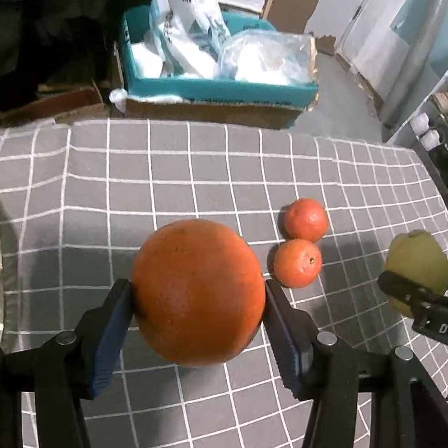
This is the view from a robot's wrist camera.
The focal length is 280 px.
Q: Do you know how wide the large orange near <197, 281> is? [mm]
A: 49
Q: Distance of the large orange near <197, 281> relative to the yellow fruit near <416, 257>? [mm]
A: 194
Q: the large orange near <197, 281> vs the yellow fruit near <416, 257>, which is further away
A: yellow fruit
